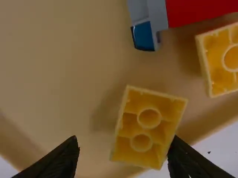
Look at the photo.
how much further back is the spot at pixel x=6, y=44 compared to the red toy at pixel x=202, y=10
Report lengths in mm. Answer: approximately 30 mm
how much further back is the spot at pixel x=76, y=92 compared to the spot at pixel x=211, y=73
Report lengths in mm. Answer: approximately 29 mm
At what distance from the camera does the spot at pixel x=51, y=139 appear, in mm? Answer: approximately 113 mm
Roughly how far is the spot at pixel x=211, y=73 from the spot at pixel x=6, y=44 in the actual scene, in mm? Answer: approximately 122 mm
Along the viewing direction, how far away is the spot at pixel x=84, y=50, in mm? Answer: approximately 91 mm
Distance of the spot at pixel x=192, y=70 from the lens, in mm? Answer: approximately 92 mm
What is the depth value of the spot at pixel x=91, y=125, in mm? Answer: approximately 108 mm
